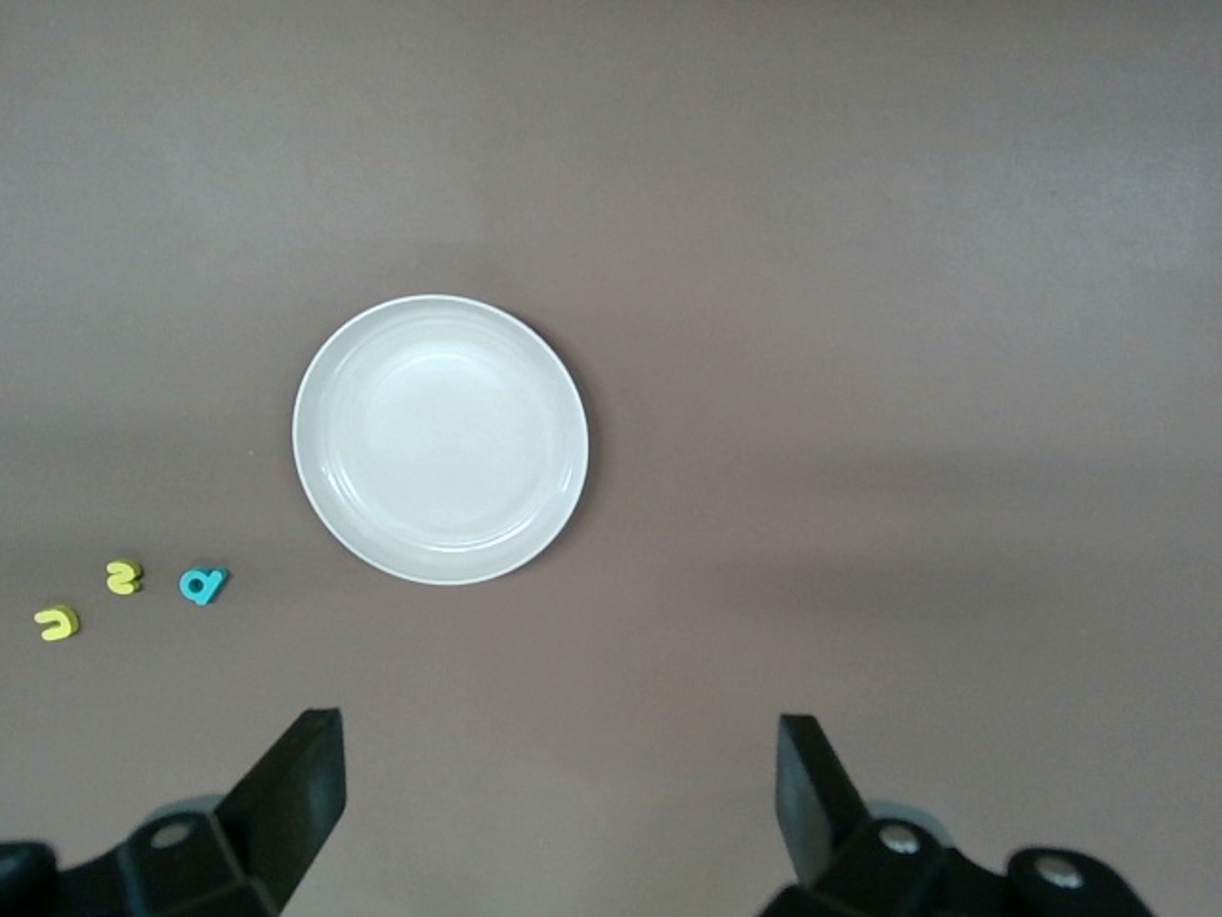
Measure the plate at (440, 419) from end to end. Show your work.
Actual size ≈ 19.8 cm
Edges: (293, 439), (587, 439)
Apparent size = 587 - 293 = 294 px
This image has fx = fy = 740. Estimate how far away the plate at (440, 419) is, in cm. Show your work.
Distance = focal length · actual size / apparent size = 740 · 19.8 / 294 = 49.8 cm
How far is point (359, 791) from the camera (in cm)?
58.4
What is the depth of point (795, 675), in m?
0.555
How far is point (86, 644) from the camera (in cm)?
55.8
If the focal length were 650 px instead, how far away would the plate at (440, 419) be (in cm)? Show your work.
Distance = focal length · actual size / apparent size = 650 · 19.8 / 294 = 43.8 cm
